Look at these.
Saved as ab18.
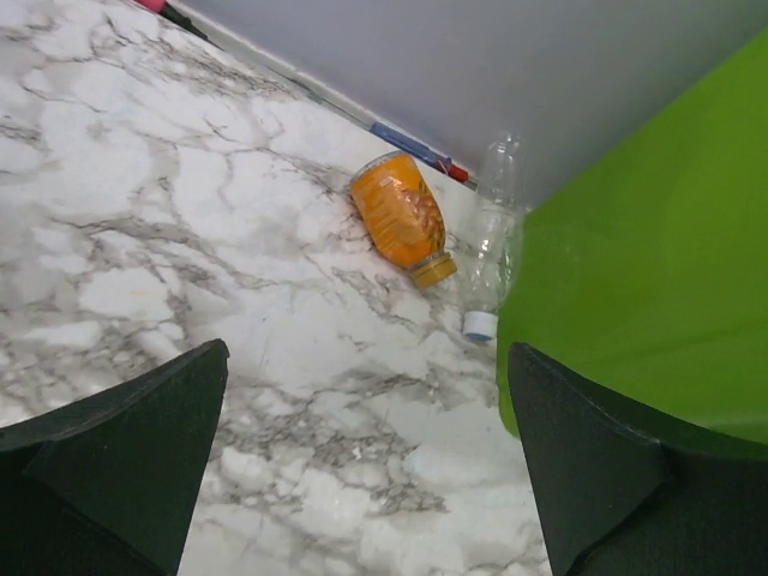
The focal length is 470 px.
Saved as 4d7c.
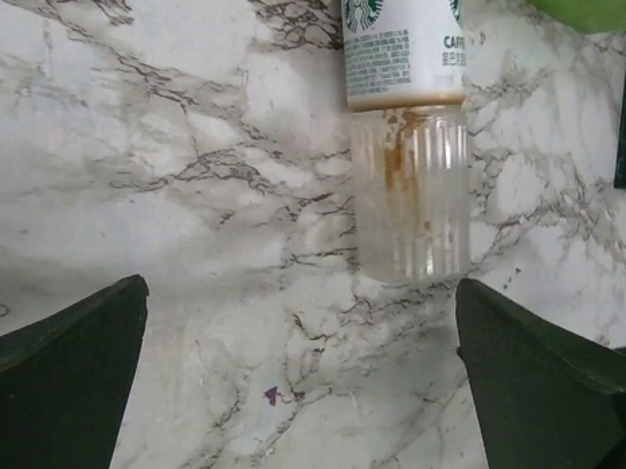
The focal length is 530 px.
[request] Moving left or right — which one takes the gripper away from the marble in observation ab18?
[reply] right
